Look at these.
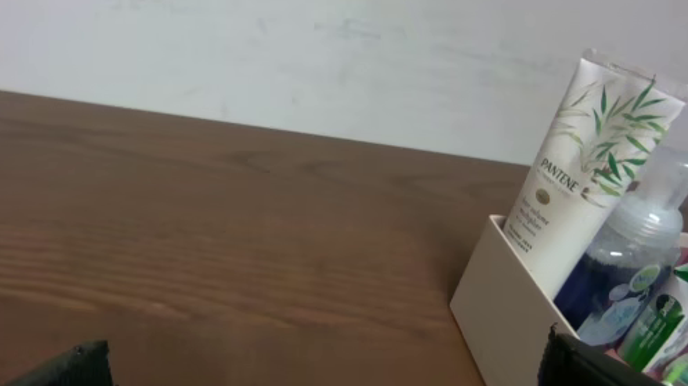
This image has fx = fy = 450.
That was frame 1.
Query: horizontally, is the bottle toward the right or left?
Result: right
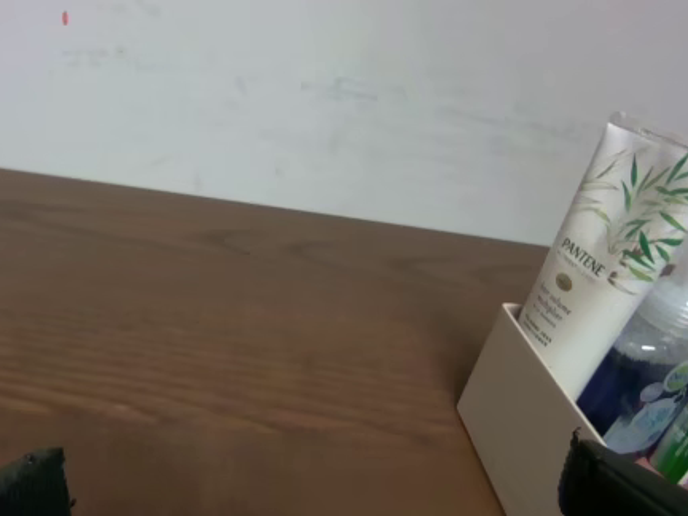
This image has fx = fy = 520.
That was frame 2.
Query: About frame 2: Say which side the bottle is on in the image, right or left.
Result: right
